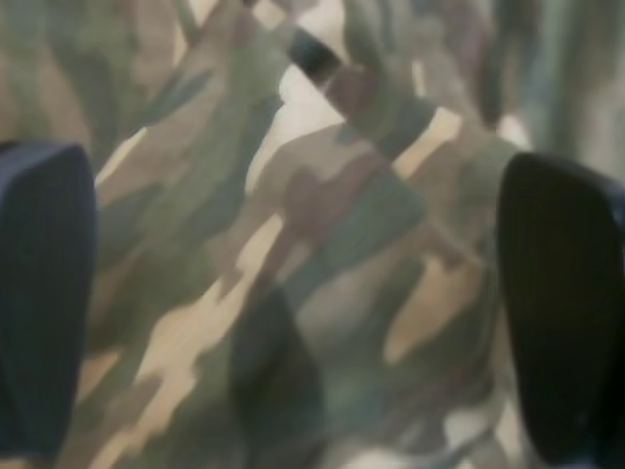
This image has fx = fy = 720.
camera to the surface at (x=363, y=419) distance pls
~20.6 cm
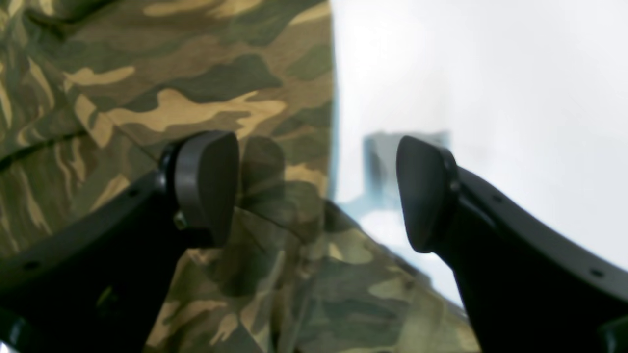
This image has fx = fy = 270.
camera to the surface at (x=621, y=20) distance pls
~10.2 cm
